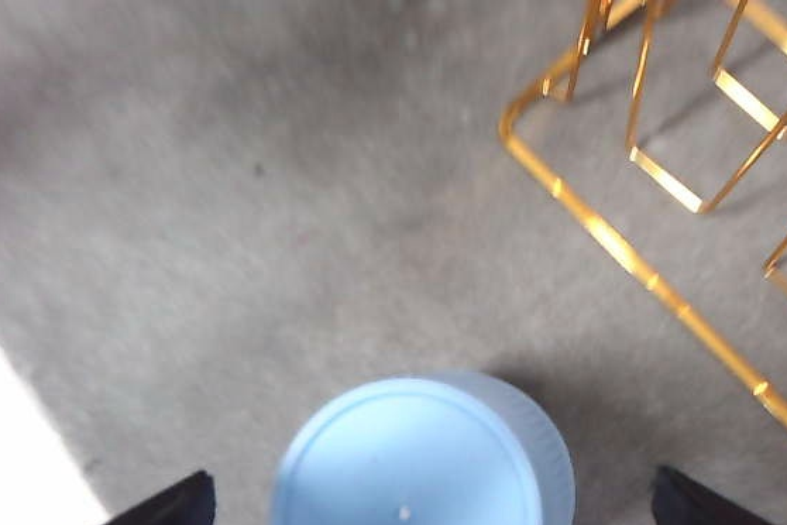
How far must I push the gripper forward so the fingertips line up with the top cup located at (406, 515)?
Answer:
1.0 centimeters
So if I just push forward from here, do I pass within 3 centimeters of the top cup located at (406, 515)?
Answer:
yep
